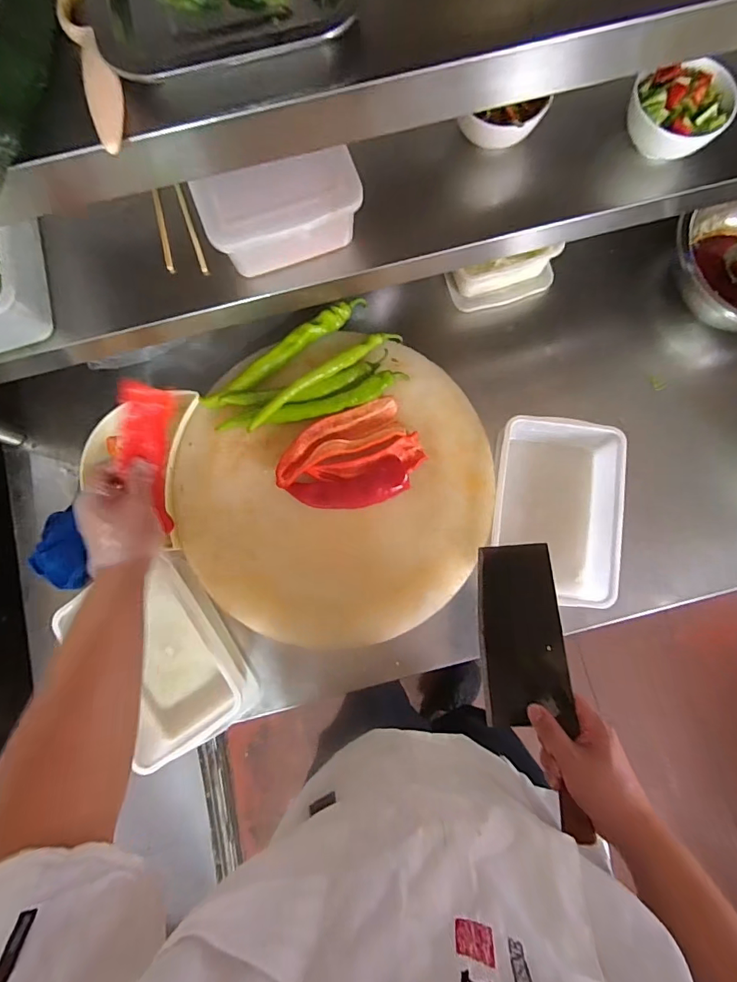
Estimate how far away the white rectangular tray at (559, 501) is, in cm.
68.1
